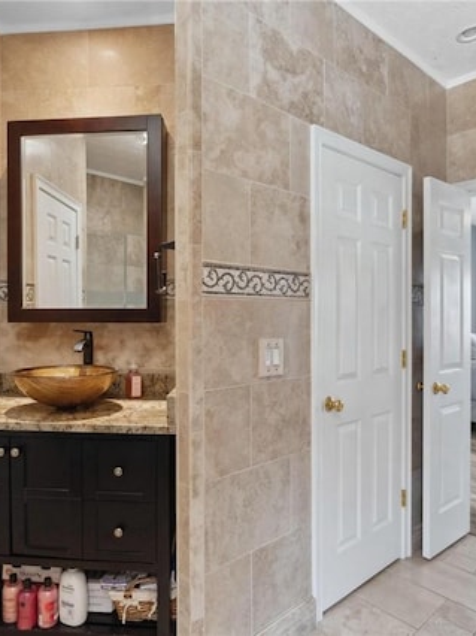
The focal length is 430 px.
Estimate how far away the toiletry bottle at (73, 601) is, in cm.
171.9
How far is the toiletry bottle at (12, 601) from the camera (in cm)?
173.7
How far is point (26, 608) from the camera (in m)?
1.72
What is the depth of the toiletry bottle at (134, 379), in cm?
215.6
